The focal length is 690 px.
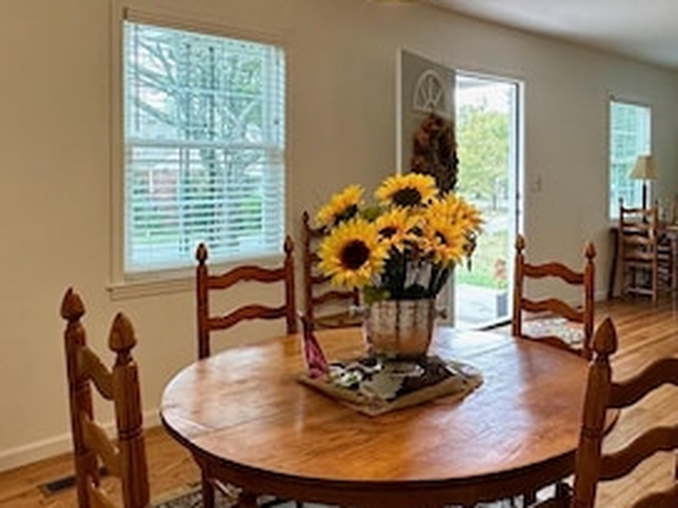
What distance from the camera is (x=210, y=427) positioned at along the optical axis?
1.68m

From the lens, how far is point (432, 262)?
1.77 metres

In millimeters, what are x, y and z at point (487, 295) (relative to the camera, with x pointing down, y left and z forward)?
(351, -1354, 6021)

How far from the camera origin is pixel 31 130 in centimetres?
317

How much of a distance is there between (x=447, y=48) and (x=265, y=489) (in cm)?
379

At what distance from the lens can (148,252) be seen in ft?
11.7

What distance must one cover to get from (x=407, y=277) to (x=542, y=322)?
4022 mm

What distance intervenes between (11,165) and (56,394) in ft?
3.29

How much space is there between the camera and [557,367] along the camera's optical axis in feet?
6.43

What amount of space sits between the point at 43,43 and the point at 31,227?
2.56ft

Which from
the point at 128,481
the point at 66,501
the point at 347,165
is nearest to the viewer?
the point at 128,481

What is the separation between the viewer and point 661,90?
6.78m

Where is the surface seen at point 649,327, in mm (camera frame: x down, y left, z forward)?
(585, -2476, 5151)

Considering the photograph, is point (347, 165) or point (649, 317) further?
point (649, 317)

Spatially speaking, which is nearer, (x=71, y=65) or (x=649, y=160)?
(x=71, y=65)

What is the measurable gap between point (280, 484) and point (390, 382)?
44 centimetres

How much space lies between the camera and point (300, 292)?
163 inches

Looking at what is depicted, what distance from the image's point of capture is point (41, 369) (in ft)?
10.9

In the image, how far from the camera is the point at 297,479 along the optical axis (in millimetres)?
1401

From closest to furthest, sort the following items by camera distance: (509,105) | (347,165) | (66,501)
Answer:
1. (66,501)
2. (347,165)
3. (509,105)

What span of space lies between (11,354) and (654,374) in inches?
110

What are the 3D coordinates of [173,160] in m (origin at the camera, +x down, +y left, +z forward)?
(-0.48, 0.76, 3.56)

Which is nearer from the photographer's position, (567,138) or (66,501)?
(66,501)
